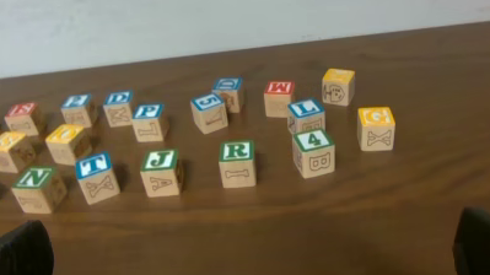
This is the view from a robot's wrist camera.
How much further along its pointing direction must the tool tip go to reach the level of the yellow-lettered cube at <69, 144>? Measure in centimeters. A rough figure will do. Leave out the unit.

27

Work out how far left or right the yellow-lettered cube at <69, 144> is from the claw. Measure in centimeters. A rough figure will do.

18 to the left

